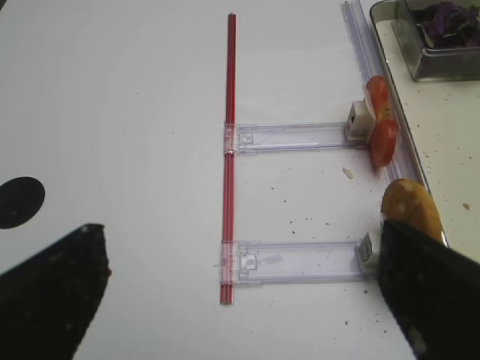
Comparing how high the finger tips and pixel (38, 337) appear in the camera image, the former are higher.
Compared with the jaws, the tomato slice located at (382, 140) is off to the right.
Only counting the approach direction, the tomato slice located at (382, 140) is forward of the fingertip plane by 22.4 centimetres.
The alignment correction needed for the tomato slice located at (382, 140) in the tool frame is 13.4 centimetres to the right and 3.6 centimetres down.
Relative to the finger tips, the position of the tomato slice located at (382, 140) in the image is higher.
